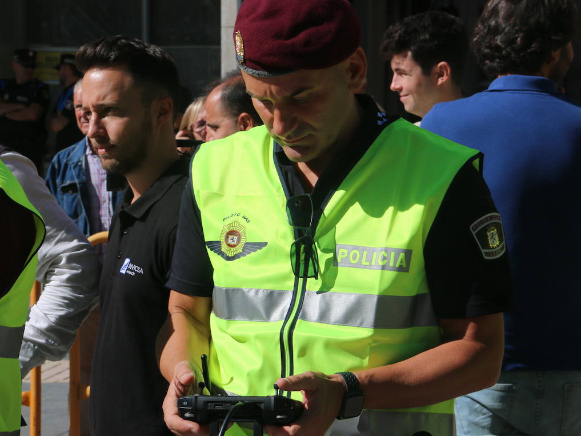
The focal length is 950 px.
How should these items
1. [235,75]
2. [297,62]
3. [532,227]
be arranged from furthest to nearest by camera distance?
[235,75] → [532,227] → [297,62]

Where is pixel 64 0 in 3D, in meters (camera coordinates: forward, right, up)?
(10.69, -2.53, 2.44)

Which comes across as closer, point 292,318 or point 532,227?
point 292,318

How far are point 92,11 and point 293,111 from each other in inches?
363

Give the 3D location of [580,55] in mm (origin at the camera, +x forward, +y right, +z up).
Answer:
(29320, 8952, 5014)

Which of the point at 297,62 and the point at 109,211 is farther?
the point at 109,211

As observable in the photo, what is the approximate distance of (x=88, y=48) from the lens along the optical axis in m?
3.28

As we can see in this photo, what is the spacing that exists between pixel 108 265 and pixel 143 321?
298mm

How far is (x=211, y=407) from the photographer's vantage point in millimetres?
1817

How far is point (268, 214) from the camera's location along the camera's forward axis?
2.00 metres

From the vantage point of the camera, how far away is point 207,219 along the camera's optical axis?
207 centimetres

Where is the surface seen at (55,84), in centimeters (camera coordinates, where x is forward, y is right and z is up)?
(1082, -267, 152)

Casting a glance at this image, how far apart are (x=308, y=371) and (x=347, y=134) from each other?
562 mm

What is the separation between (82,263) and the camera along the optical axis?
310cm

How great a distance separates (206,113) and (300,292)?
7.38 ft

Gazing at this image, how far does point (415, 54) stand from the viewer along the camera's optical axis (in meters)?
4.66

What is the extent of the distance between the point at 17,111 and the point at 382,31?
23.0 feet

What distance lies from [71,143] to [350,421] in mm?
8447

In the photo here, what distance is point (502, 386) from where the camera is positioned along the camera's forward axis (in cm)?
271

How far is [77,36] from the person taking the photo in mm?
10706

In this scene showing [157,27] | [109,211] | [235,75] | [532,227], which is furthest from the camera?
[157,27]

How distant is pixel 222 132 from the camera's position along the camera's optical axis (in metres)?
3.96
